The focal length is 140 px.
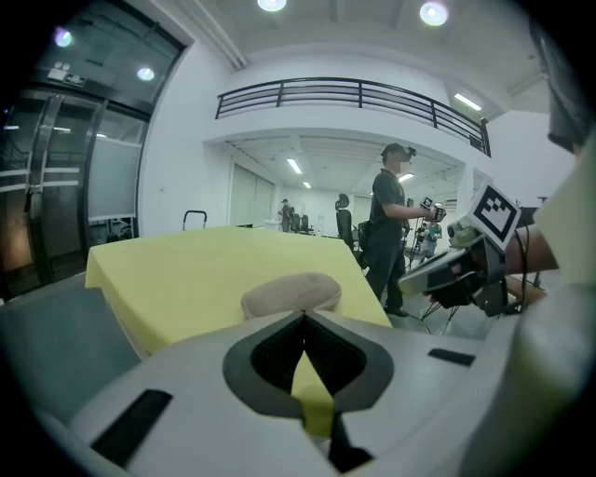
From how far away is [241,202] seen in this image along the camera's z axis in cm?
436.0

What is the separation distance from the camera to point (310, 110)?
5.980ft

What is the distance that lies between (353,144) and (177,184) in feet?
12.006

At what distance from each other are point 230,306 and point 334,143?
11.135ft

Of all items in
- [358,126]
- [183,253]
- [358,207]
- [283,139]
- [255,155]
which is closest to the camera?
[183,253]

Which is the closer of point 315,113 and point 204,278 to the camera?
point 204,278

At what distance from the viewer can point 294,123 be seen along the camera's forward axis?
1.923 meters

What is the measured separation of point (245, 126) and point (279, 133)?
0.678 meters

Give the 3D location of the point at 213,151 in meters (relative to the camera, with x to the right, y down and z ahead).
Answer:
(-2.037, -2.109, 2.705)

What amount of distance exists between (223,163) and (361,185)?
15.389ft

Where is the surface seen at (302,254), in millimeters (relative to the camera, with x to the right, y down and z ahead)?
(10, 60, 575)

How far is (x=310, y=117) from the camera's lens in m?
1.852

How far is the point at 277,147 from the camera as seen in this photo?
10.446 feet

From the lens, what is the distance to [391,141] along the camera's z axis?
5.862 ft

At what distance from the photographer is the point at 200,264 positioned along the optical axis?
0.358 m

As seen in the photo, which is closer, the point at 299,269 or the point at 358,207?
the point at 299,269

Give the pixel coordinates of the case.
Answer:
[291,293]

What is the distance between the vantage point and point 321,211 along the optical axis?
17.764 ft
